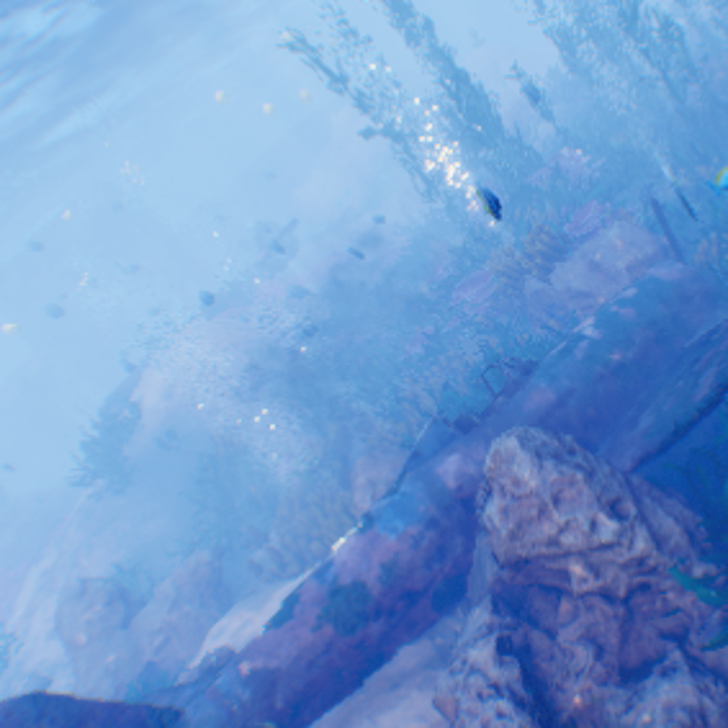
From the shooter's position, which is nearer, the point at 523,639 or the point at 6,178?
the point at 523,639

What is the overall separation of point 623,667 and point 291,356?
58.3ft

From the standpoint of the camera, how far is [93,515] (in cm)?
2380

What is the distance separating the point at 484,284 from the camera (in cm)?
1711

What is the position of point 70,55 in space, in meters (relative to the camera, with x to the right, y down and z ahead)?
(-9.81, -10.83, 30.96)

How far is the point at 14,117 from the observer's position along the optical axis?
109 feet

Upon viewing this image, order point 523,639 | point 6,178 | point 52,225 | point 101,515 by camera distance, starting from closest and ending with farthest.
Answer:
point 523,639
point 101,515
point 6,178
point 52,225

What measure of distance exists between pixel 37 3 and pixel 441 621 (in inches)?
849

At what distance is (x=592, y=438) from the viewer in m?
10.3

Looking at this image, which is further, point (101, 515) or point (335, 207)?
point (335, 207)

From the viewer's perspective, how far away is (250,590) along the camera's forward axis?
1377 cm

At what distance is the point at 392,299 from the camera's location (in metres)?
24.5

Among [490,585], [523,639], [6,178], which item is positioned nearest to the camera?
[523,639]

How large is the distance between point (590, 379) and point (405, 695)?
175 inches

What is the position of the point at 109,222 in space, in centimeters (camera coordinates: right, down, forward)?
(-1411, -833, 5147)

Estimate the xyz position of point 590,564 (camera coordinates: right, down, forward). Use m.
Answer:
(2.12, 1.85, 7.42)

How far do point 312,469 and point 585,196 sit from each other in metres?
7.98

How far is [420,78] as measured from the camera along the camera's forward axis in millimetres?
52499

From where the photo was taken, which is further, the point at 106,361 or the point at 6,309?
the point at 6,309

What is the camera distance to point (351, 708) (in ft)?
29.3

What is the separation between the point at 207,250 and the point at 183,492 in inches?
1207

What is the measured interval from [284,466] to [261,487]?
72.5 inches

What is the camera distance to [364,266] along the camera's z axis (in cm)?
3415
